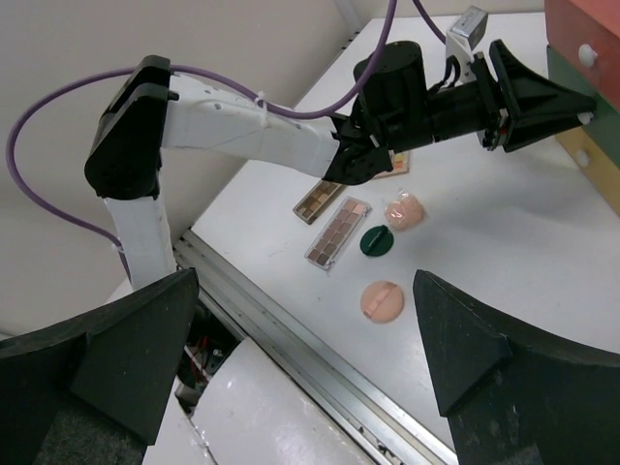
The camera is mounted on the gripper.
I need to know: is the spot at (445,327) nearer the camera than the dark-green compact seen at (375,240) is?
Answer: Yes
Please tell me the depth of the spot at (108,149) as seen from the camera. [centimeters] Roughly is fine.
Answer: Roughly 34 centimeters
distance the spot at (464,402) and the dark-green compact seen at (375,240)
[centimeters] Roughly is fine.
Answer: Roughly 48 centimeters
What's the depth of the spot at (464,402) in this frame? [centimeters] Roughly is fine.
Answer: Roughly 10 centimeters
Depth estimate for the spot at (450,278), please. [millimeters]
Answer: Roughly 494 millimeters
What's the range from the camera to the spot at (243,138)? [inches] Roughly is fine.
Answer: Roughly 15 inches
